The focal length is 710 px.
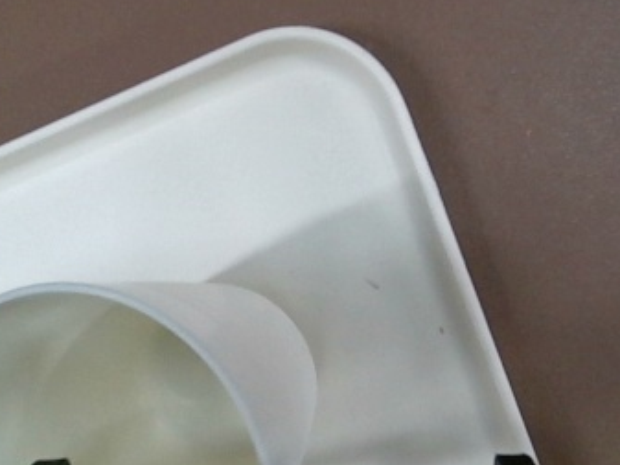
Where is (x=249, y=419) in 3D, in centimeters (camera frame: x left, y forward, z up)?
(1.2, 14.4, -3.7)

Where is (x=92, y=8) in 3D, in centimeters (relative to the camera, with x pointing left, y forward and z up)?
(6.8, 22.1, 7.0)

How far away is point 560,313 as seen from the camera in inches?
7.65

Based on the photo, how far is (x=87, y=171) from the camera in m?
0.222

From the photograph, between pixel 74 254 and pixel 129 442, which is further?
pixel 74 254

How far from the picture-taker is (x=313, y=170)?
204 millimetres

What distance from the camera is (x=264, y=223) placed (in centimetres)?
20.9

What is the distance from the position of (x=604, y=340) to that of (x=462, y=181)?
0.058m

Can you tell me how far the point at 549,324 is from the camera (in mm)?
195

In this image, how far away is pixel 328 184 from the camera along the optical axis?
0.204 meters

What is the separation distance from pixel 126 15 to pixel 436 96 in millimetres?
99

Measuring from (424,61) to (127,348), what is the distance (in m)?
0.117

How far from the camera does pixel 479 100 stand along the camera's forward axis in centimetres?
19.6

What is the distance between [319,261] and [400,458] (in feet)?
0.199

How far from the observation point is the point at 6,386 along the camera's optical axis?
17.5 cm

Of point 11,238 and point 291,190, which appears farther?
point 11,238

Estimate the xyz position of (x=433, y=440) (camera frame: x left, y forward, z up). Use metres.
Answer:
(-0.035, 0.202, -0.059)

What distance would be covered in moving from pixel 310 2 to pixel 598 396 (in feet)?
0.451

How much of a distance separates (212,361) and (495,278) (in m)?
0.090

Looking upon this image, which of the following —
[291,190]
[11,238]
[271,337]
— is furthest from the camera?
[11,238]

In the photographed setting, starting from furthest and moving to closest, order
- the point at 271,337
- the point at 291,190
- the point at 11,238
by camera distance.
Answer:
the point at 11,238 → the point at 291,190 → the point at 271,337

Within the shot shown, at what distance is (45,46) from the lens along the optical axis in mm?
225

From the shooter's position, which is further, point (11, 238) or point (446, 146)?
point (11, 238)
